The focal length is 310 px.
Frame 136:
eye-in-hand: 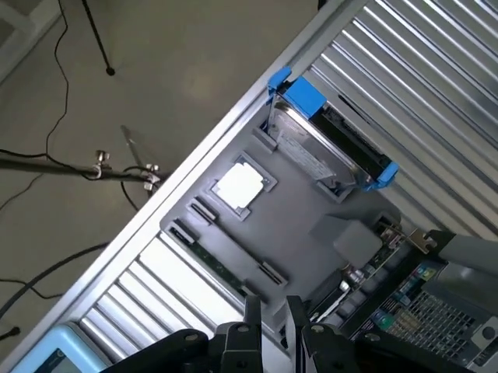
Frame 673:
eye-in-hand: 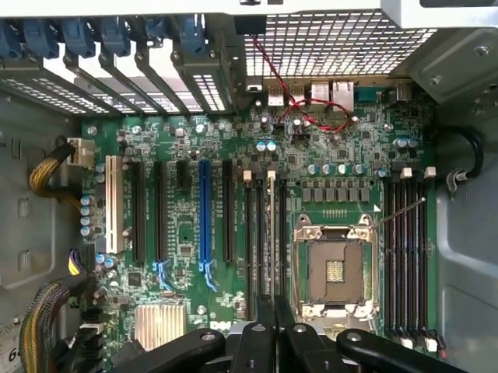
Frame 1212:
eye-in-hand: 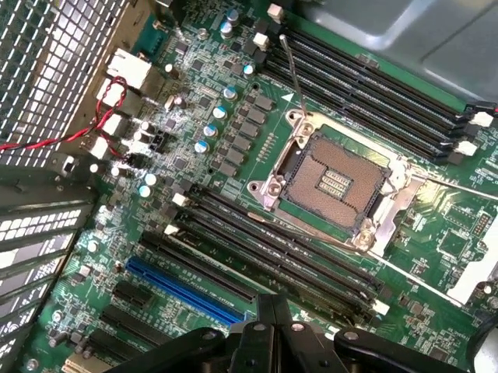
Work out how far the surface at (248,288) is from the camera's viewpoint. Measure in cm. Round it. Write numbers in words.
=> twenty-one centimetres
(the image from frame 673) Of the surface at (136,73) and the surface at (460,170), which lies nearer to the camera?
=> the surface at (136,73)
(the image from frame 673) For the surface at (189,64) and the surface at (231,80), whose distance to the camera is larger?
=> the surface at (231,80)
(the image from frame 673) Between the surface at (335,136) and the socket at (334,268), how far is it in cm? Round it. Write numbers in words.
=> twelve centimetres
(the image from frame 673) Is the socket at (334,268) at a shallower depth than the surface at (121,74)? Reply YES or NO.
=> NO
